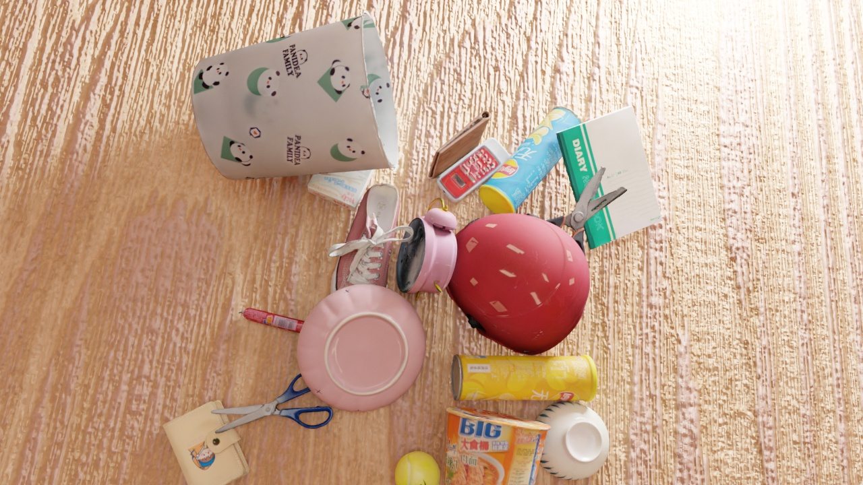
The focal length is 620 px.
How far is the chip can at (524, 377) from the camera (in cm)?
94.2
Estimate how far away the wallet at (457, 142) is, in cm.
101.7
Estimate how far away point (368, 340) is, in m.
0.882
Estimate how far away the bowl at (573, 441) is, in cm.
93.2
